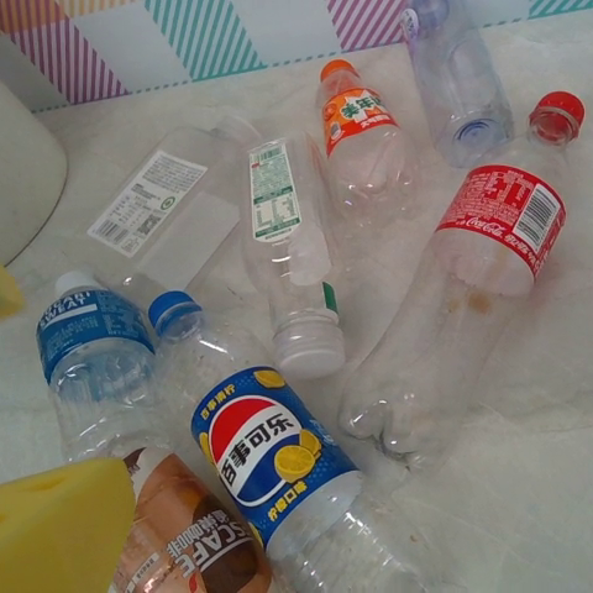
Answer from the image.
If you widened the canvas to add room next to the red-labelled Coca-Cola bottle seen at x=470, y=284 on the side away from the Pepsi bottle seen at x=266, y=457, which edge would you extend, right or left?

Right.

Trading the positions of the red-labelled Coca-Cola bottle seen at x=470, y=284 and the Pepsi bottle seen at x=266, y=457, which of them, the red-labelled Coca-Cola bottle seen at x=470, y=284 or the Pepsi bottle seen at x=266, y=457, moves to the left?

The red-labelled Coca-Cola bottle.

